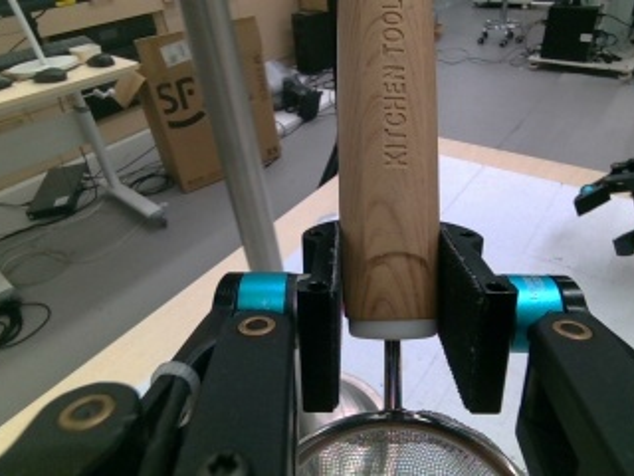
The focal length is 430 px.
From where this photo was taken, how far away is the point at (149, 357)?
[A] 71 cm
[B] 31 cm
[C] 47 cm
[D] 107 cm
[C]
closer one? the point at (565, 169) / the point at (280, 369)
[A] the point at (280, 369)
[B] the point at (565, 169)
[A]
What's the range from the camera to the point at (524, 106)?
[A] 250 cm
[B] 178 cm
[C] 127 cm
[A]
